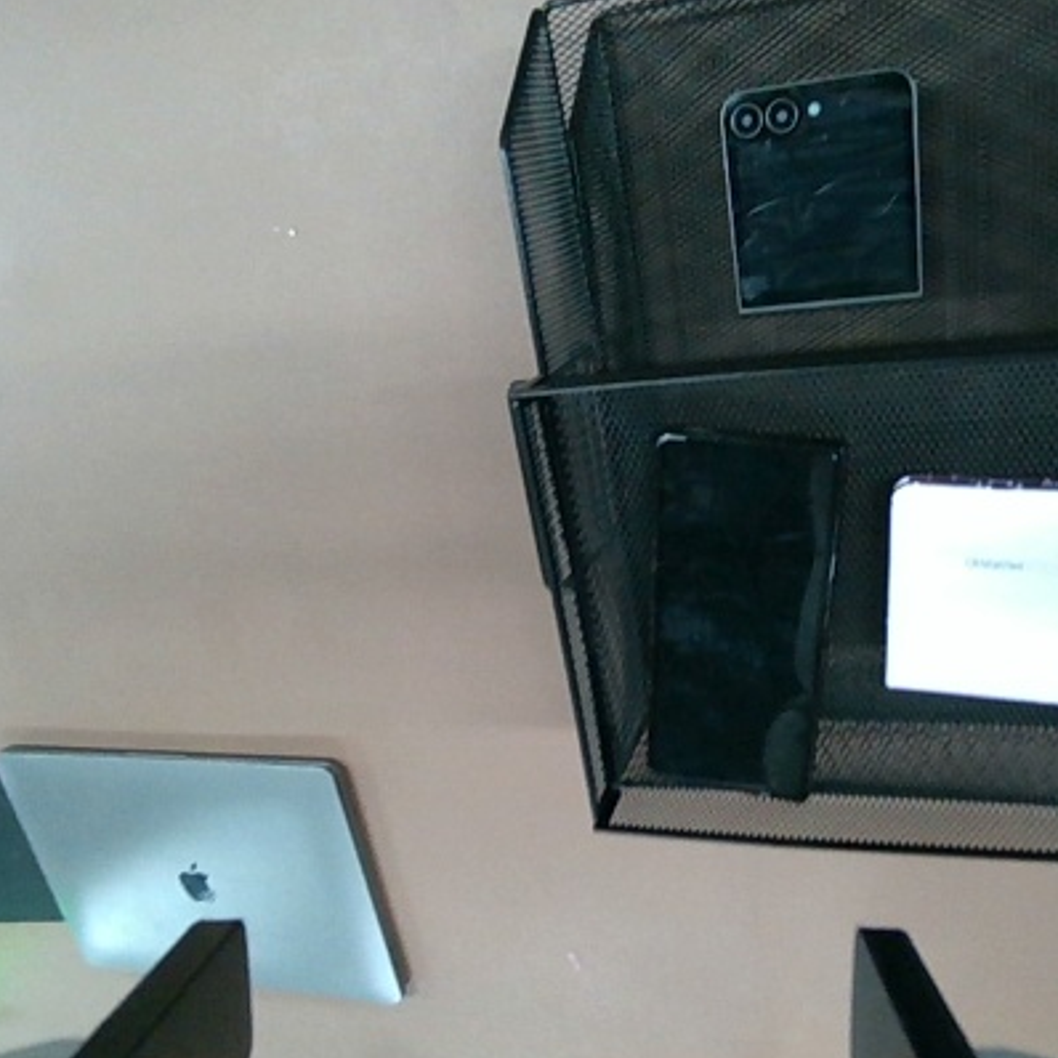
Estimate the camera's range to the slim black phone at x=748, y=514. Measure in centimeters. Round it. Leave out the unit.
39
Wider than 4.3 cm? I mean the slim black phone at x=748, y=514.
Yes.
